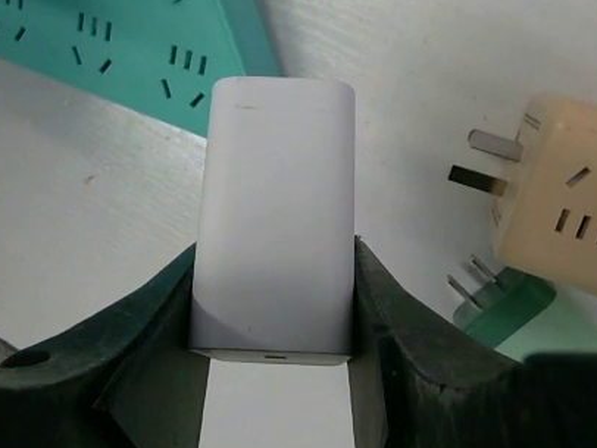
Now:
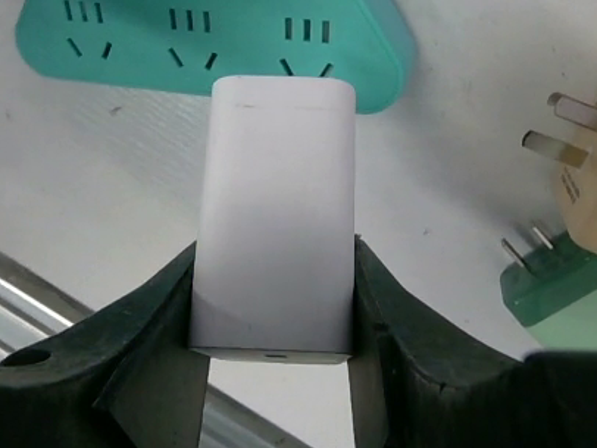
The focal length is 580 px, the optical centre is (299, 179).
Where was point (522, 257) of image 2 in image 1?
[469, 293]
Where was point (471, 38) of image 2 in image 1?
[400, 92]
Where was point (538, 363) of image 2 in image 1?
on the gripper
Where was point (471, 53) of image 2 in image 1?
[401, 105]
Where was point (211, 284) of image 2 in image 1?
moved
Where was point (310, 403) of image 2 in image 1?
out of view
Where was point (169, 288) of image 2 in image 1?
on the gripper
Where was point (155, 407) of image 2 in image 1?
on the gripper
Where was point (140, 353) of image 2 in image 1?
on the gripper
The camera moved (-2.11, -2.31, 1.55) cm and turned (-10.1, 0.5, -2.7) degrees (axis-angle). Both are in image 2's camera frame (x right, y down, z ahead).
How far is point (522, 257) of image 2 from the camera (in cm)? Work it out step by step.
Same point in image 1: (469, 293)
Lens distortion: small
Without the rotation = (469, 293) rotated by (10.1, -0.5, 2.7) degrees = (457, 197)
Parallax in x = 457 - 522 = -65 px
Pixels from centre = 457 - 299 = 158 px
Depth = (focal length · move right - pixels from centre · move ahead) / parallax = (580 · (-2.11) - 158 · 1.55) / (-65) = (-1223.8 - 244.9) / (-65) = -1468.7 / (-65) = 22.6 cm
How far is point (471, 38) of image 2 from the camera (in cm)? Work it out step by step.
Same point in image 1: (400, 92)
Lens distortion: small
Without the rotation = (400, 92) rotated by (10.1, -0.5, 2.7) degrees = (406, -11)
Parallax in x = 406 - 471 = -65 px
Pixels from centre = 406 - 299 = 107 px
Depth = (focal length · move right - pixels from centre · move ahead) / parallax = (580 · (-2.11) - 107 · 1.55) / (-65) = (-1223.8 - 165.85) / (-65) = -1389.65 / (-65) = 21.4 cm
